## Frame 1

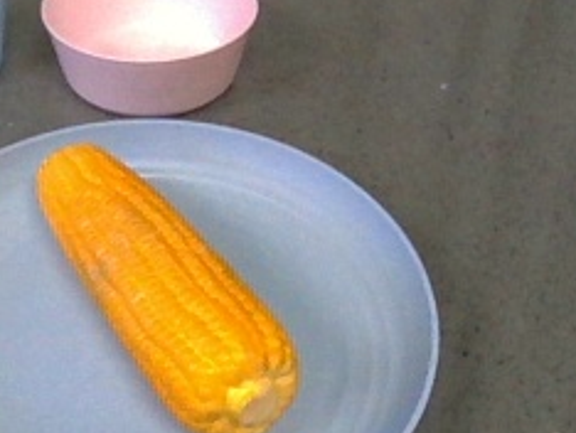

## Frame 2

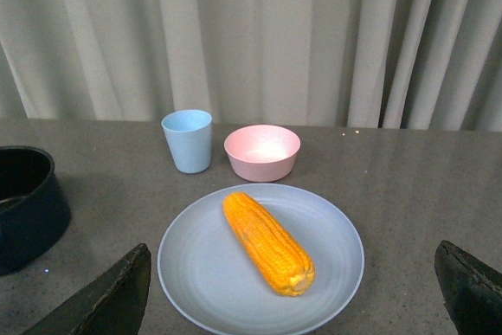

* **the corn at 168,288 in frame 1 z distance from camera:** 35.8 centimetres
